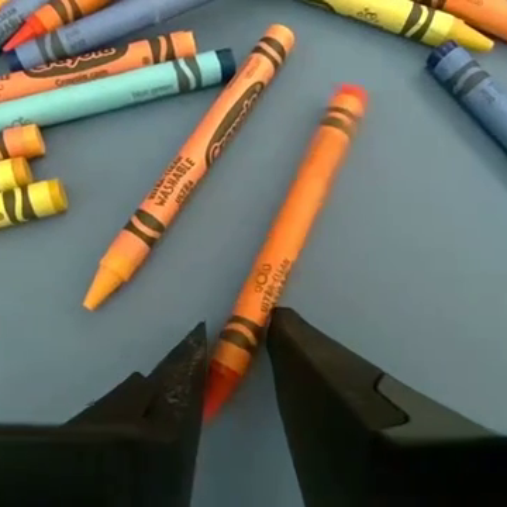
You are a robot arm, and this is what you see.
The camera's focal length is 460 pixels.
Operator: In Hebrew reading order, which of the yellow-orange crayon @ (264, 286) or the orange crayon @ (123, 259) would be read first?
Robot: the yellow-orange crayon
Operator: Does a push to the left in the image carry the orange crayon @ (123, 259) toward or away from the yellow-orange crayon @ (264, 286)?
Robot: away from
